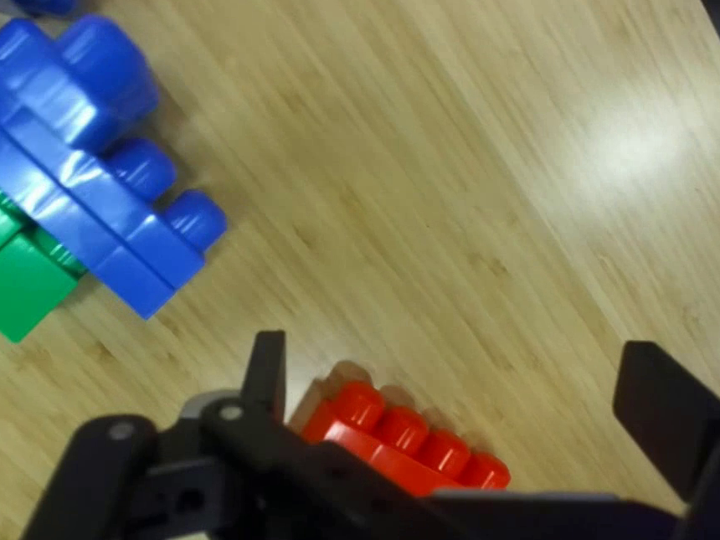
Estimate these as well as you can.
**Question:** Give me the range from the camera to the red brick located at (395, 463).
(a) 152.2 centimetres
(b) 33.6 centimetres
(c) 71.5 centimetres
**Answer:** b

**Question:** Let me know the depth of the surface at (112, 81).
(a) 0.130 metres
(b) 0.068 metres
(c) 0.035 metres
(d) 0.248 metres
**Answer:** d

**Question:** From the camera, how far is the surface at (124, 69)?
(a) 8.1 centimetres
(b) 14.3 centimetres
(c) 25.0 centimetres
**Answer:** c

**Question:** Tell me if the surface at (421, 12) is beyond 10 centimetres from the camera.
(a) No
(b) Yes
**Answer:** b

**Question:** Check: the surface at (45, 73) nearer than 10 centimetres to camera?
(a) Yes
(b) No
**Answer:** b

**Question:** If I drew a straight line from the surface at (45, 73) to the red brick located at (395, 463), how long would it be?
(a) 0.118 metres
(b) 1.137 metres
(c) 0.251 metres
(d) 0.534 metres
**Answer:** c

